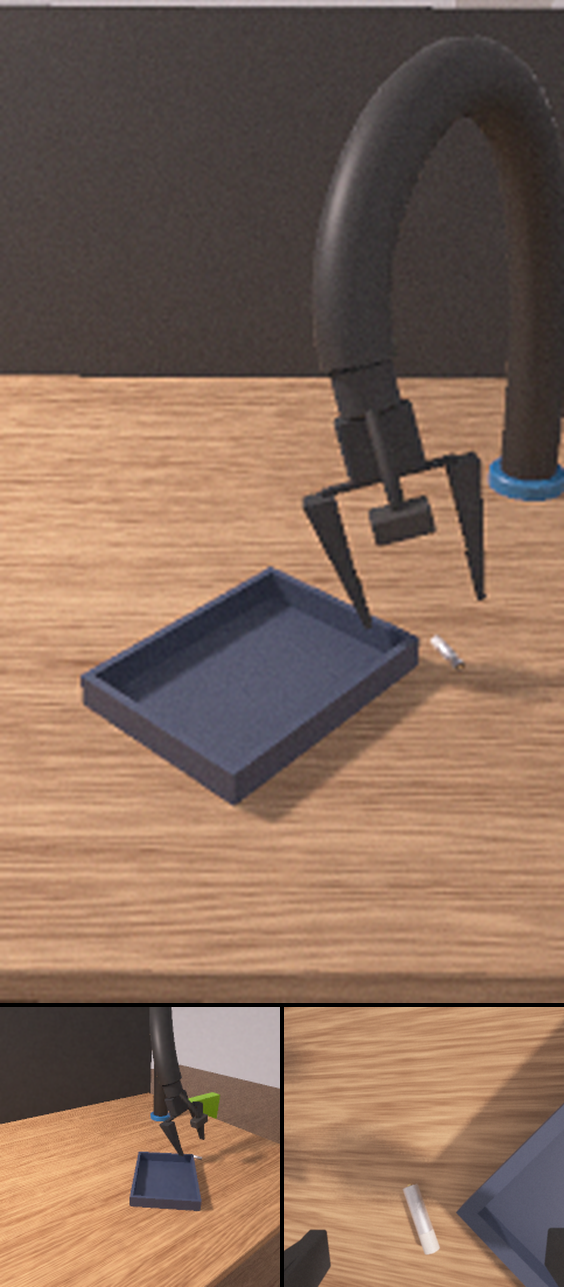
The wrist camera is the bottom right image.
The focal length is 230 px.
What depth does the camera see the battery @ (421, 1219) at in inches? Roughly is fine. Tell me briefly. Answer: Maybe 6 inches.
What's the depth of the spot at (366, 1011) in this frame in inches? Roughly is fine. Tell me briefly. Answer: The spot at (366, 1011) sits about 7 inches away.
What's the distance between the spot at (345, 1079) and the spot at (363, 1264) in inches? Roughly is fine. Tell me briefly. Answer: I'd say 5 inches.
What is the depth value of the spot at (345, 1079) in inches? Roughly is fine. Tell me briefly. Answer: Close to 7 inches.
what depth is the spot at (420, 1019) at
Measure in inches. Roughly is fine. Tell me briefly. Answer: Its depth is about 6 inches.
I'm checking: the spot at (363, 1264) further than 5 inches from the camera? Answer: yes
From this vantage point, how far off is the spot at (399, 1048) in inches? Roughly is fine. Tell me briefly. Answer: 7 inches or so.
